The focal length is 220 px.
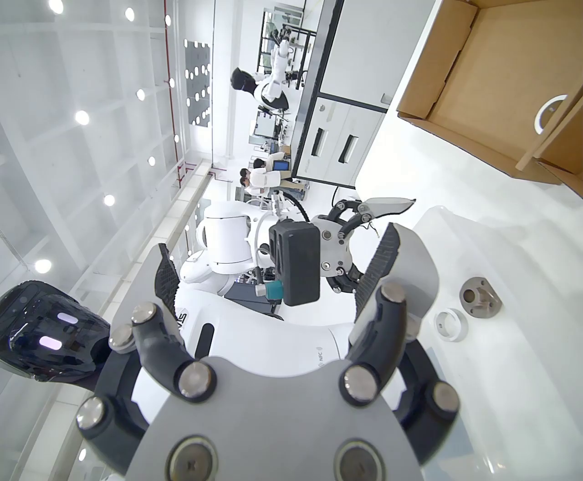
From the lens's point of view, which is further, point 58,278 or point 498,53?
point 58,278

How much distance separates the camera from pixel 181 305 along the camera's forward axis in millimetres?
423

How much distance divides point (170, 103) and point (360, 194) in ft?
23.496

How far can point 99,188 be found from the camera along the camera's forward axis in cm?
436.8

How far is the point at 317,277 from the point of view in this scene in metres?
0.181

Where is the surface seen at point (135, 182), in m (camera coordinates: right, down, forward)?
(-3.619, -1.211, 5.373)

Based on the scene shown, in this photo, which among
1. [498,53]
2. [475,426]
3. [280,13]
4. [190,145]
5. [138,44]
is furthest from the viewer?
[190,145]

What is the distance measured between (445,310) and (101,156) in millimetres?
5757

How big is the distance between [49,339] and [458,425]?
0.684 metres

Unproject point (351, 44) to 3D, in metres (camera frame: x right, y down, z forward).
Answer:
(0.237, -0.630, 0.705)

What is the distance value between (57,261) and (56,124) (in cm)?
233.8

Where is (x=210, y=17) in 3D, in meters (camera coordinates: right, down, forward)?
(-1.722, -5.229, 5.063)

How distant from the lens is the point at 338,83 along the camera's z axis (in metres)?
0.783

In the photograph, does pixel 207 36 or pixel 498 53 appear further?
pixel 207 36

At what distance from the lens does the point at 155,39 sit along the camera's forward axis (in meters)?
4.906

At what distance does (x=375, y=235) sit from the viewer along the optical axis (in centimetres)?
60.5

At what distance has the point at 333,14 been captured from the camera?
2.031 ft

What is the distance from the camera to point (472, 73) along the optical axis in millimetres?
344

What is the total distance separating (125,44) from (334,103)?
570.6cm

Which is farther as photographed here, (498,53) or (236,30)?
(236,30)

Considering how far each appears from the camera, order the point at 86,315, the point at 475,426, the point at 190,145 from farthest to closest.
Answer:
the point at 190,145 > the point at 86,315 > the point at 475,426

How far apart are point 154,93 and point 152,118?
1.906ft

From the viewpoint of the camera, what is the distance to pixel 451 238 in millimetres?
355
